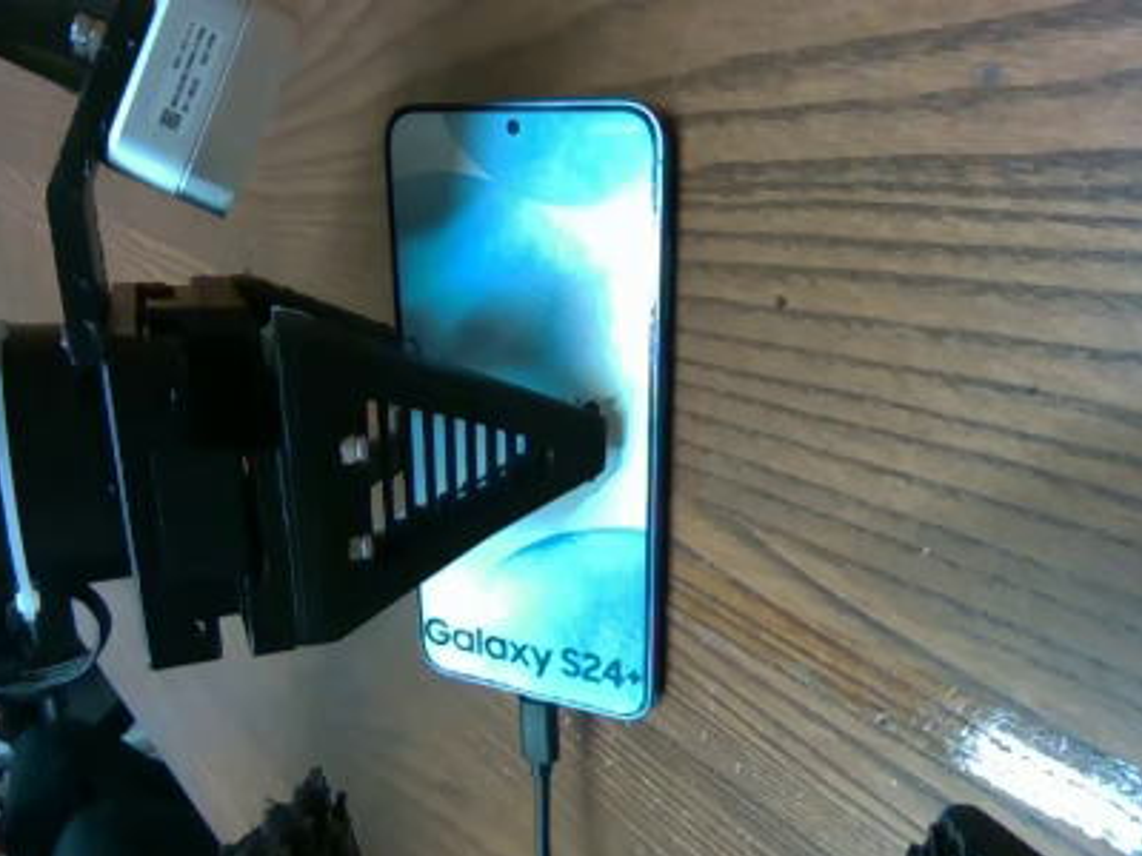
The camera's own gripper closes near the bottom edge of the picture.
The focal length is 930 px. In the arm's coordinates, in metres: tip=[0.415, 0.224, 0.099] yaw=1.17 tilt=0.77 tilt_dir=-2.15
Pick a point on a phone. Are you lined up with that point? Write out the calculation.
Phone: pixel (532, 184)
Spot straight below the gripper: (1068, 575)
Gap right in the image ≈ -0.131 m
Gap up in the image ≈ 0.069 m
Image right, in the arm's axes = (cos(yaw), sin(yaw)) = (cos(1.17), sin(1.17)) = (0.390, 0.921)
Image up, in the arm's axes = (-sin(yaw), cos(yaw)) = (-0.921, 0.390)
Move = gap right × image right + gap up × image up = -0.131 × (0.390, 0.921) + 0.069 × (-0.921, 0.390) = (-0.115, -0.094) m
New position = tip + move = (0.415, 0.224) + (-0.115, -0.094) = (0.300, 0.130) m
Distance to move = √((-0.115)² + (-0.094)²) = 0.149 m
Lined up (within 0.02 m)? 0.149 ≥ 0.02, so no
